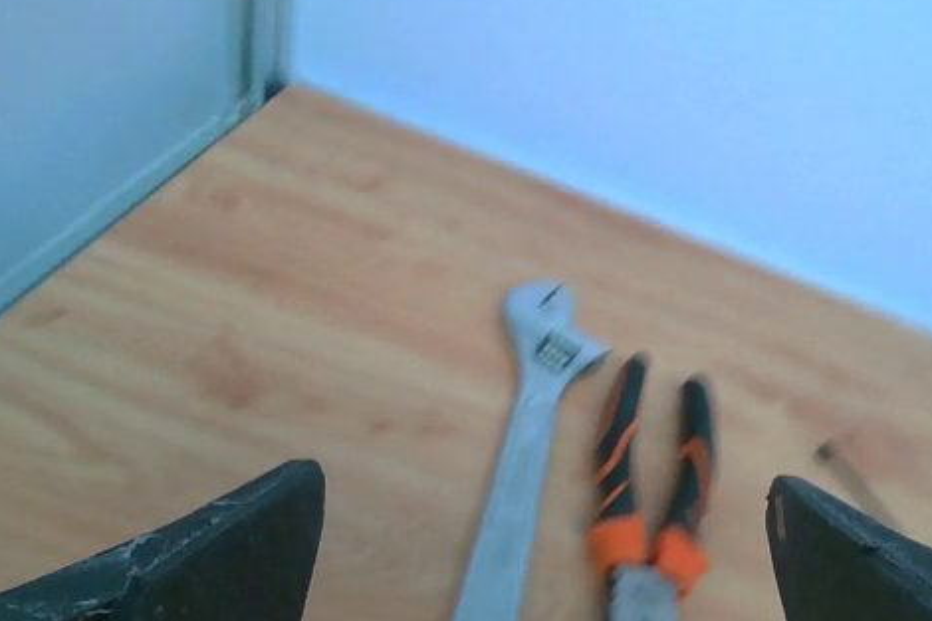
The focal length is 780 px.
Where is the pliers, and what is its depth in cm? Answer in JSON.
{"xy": [649, 580], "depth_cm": 33.0}
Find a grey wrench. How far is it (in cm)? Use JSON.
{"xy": [554, 352], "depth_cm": 41.9}
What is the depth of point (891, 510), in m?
0.424
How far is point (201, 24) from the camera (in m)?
0.490
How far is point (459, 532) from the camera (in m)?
0.341
